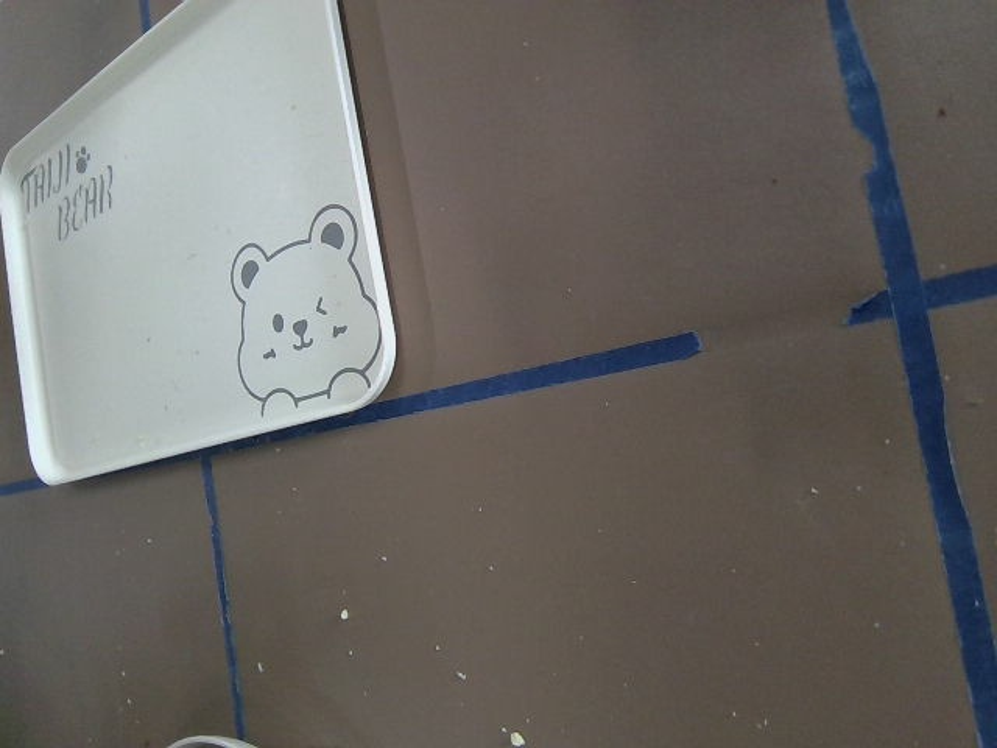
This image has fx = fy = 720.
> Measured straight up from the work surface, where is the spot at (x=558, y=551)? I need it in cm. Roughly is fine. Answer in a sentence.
Its height is 0 cm.
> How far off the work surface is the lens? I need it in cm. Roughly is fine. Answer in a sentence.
It's 28 cm up.
